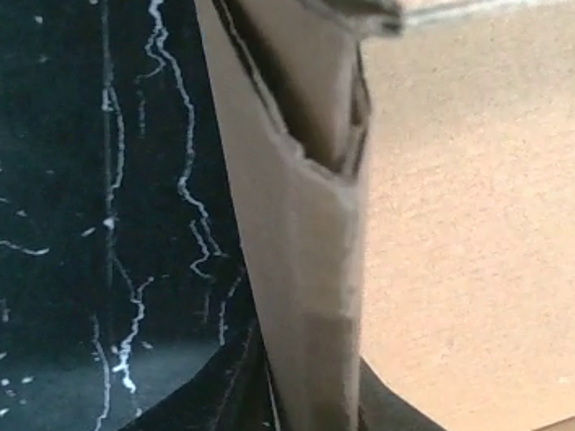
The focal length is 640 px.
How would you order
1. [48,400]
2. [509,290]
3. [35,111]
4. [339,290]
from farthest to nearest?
1. [509,290]
2. [48,400]
3. [35,111]
4. [339,290]

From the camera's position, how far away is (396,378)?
0.195 metres

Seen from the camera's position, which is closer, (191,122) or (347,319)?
(347,319)

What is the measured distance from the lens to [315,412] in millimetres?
87

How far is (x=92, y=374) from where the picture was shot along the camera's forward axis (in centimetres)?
17.0

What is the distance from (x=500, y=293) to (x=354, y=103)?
0.488ft

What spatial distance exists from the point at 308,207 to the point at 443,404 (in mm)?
156

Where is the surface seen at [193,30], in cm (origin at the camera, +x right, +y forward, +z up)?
(-2.2, 15.2, 4.3)

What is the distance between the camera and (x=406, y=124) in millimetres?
165

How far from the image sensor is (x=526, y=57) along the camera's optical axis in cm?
16.6

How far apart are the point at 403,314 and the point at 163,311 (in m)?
0.069

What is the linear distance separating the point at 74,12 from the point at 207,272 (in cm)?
7.0

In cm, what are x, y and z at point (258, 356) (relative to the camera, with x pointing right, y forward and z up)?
(-0.6, 12.3, -2.8)

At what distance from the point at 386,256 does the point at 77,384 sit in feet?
0.299

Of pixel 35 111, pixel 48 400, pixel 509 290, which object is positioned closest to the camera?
pixel 35 111

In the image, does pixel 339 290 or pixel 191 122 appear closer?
pixel 339 290

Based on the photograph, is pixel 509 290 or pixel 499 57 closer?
pixel 499 57

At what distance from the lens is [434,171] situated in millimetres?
172

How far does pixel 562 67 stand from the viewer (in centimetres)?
17.0

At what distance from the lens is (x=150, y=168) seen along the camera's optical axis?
0.159 metres

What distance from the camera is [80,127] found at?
5.96 inches

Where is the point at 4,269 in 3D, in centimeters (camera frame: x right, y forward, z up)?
(-6.9, 15.6, -1.3)
